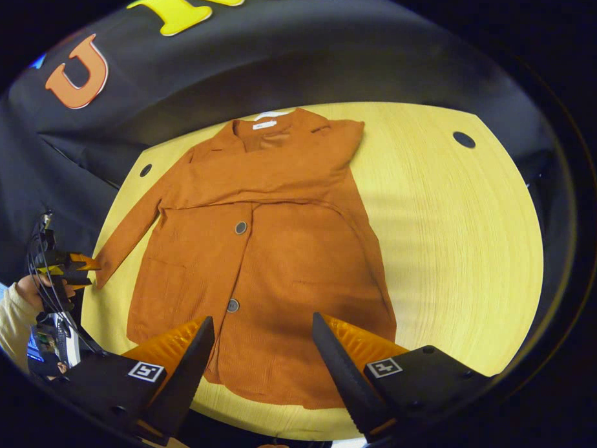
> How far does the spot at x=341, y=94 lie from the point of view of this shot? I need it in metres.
about 0.386 m
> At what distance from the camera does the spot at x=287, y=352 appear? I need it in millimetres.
about 205 mm
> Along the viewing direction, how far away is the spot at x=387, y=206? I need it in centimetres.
about 27.6 cm
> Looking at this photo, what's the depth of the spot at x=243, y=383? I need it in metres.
about 0.187 m
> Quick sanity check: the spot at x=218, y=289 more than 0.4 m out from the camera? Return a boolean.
false
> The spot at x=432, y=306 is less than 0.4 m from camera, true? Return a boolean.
true
